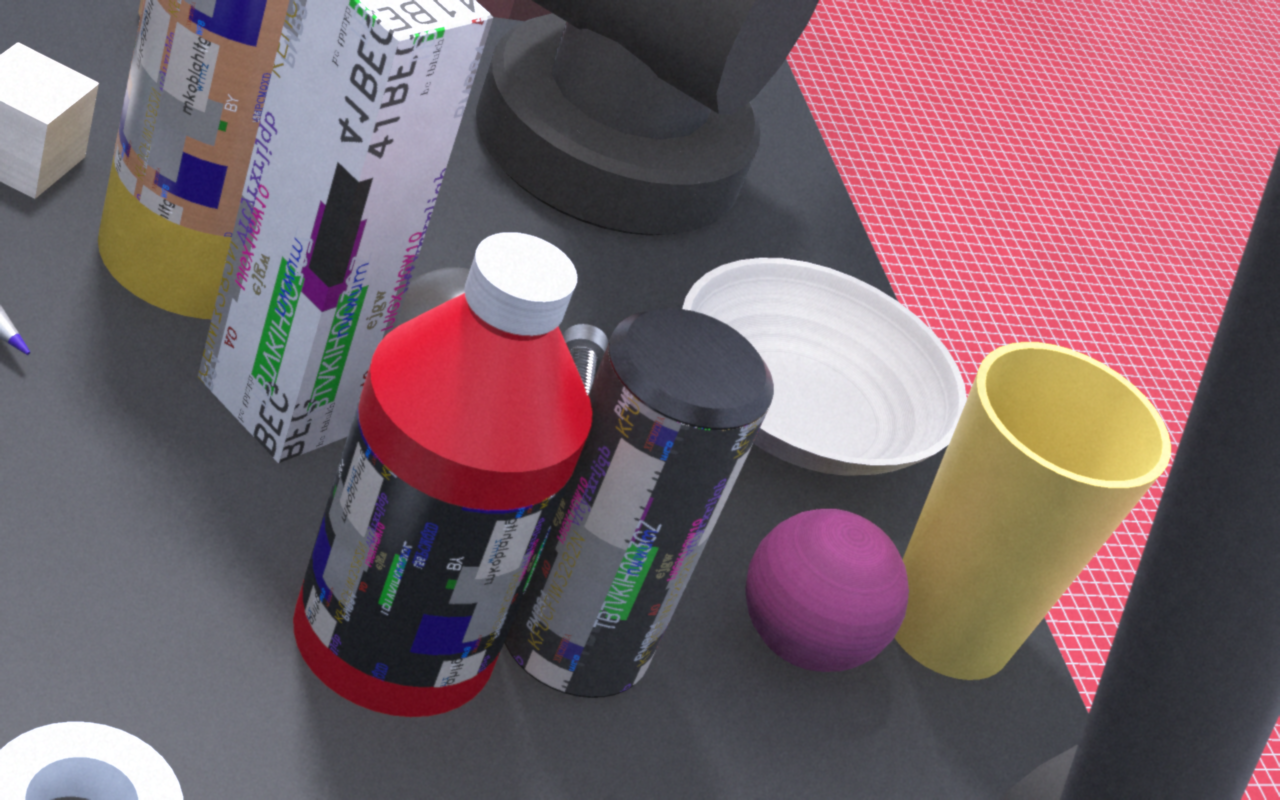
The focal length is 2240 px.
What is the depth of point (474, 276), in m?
0.64
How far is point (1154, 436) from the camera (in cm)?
77.0
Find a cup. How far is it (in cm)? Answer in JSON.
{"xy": [1022, 505], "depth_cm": 74.7}
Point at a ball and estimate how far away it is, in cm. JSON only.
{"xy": [827, 590], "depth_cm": 75.3}
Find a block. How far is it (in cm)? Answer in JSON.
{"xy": [41, 119], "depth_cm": 82.8}
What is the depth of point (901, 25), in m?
2.87
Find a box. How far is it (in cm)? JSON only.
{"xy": [336, 208], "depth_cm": 71.8}
